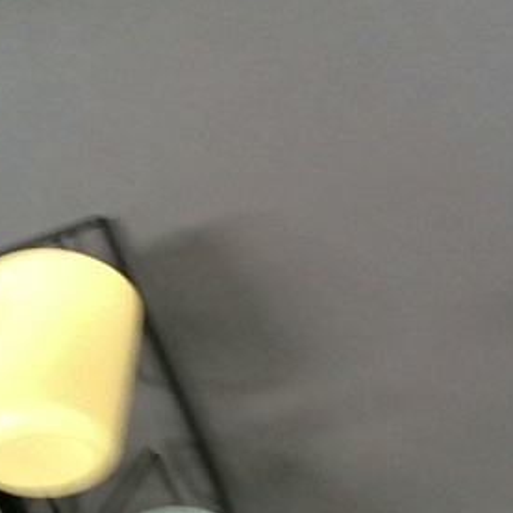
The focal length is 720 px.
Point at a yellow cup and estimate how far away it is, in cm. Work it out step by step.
Position in the image: (54, 317)
Edges: (42, 494), (58, 249)
Size in the image = √((58 - 42)² + (494 - 249)²) = 246 px
Physical size ≈ 10.5 cm
Depth = focal length · physical size / size in the image = 720 · 10.5 / 246 = 30.7 cm
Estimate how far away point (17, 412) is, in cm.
27.4
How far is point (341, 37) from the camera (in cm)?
38.6
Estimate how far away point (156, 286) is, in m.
0.420
